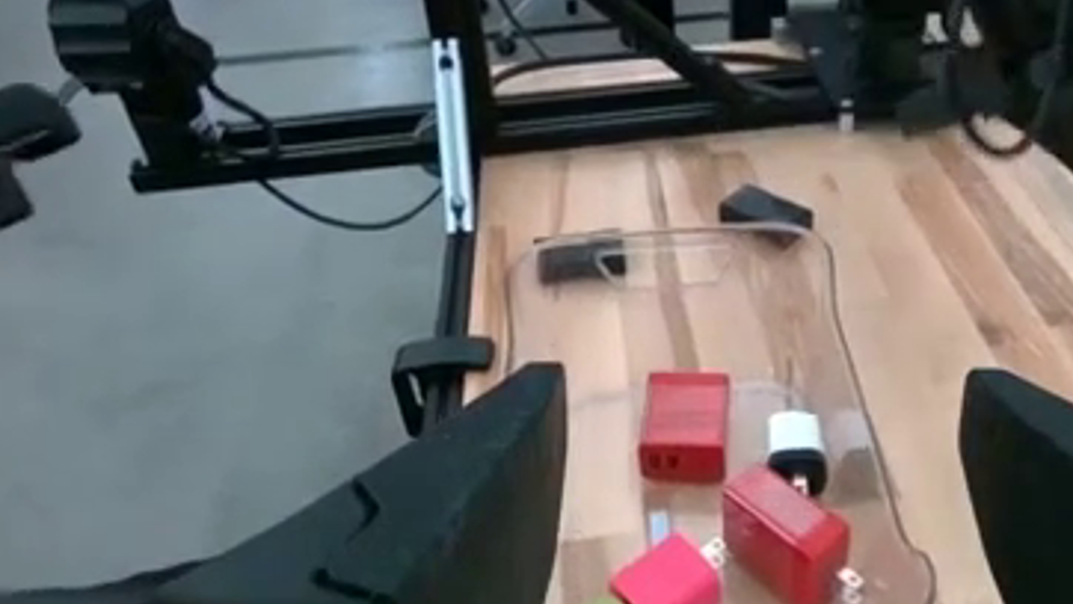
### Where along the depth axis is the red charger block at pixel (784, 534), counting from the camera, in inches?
The camera is 17 inches from the red charger block at pixel (784, 534).

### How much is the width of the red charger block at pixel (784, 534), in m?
I'd put it at 0.06 meters.

